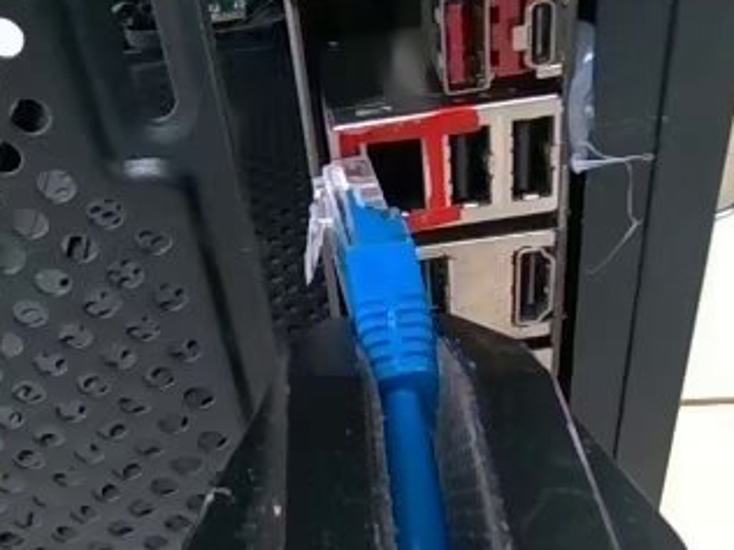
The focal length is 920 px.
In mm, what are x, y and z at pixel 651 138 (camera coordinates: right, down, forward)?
(40, -19, 132)

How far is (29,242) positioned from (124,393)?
0.033 metres

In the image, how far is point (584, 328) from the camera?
15.3cm

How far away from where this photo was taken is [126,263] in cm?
13.0

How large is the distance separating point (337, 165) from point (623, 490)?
71 mm

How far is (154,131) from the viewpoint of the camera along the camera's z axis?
0.386 feet

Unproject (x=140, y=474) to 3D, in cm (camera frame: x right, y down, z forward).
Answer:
(-4.0, 3.6, 16.1)

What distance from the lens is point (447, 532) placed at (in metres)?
0.074

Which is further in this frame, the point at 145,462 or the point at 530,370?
the point at 145,462

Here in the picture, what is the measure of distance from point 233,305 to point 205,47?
0.139 feet

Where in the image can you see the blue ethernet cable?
[396,316]

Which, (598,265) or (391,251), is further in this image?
(598,265)

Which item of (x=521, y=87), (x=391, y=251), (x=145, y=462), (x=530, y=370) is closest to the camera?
(x=530, y=370)

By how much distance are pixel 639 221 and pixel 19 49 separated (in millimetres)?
91

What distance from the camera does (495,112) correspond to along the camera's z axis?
0.129 m

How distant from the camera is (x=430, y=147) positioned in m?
0.131

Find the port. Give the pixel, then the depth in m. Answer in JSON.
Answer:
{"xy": [400, 170], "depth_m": 0.134}

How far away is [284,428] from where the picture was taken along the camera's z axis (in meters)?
0.071

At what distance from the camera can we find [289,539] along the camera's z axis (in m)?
0.062
